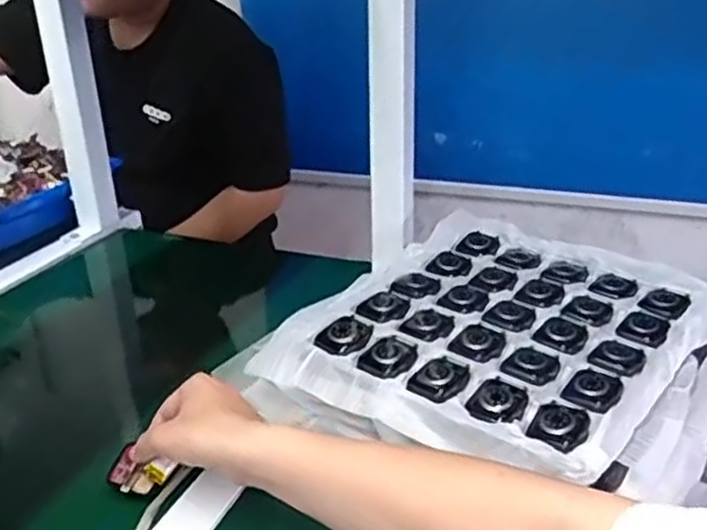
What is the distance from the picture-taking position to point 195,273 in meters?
1.353

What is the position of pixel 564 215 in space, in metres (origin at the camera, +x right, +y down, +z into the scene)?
(0.347, -0.082, 1.206)

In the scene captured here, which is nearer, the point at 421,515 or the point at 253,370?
the point at 421,515

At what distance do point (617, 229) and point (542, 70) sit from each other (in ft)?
1.216

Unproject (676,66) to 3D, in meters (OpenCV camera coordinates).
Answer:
(0.351, -0.216, 0.796)

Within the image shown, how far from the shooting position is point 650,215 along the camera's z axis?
114.4 cm

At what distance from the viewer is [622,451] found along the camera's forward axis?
0.479 m

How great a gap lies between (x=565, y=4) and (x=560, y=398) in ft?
1.479

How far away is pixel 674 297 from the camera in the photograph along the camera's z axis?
2.028 ft

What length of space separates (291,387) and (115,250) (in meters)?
0.507

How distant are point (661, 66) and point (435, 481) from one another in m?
0.592

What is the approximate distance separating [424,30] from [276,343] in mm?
611

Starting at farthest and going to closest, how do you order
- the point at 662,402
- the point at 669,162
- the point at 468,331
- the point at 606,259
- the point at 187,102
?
the point at 187,102
the point at 669,162
the point at 606,259
the point at 468,331
the point at 662,402

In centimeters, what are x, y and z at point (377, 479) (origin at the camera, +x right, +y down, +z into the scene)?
(1.4, 12.7, 43.9)

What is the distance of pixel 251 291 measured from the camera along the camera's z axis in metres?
1.412

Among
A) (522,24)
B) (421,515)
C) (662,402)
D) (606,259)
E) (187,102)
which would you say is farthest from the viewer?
(187,102)

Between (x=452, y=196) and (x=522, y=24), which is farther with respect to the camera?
(x=452, y=196)

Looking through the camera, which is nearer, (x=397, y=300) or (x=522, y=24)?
(x=397, y=300)

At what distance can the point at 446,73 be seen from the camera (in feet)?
3.557

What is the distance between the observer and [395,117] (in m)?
0.752

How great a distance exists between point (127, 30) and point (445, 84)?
0.488m

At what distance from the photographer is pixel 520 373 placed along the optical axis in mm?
542

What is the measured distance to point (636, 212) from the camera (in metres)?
1.150
